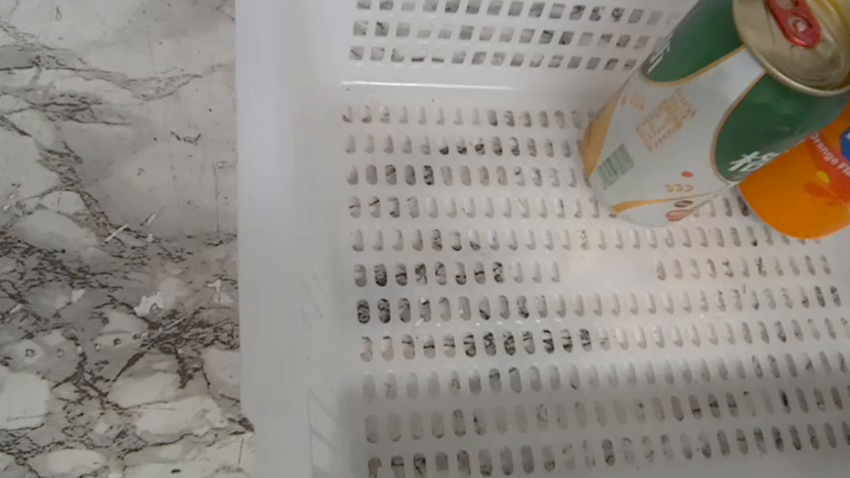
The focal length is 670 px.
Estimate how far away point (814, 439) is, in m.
0.31
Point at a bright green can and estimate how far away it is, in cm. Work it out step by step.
Location: (743, 83)
Endpoints: (677, 28), (765, 163)
Apparent span = sqrt((765 - 677)^2 + (163 - 28)^2) = 161 px
True span: about 5.9 cm
Distance = focal length * true span / apparent span = 670 * 5.9 / 161 = 24.6 cm
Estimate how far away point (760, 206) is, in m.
0.33
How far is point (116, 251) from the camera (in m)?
0.29
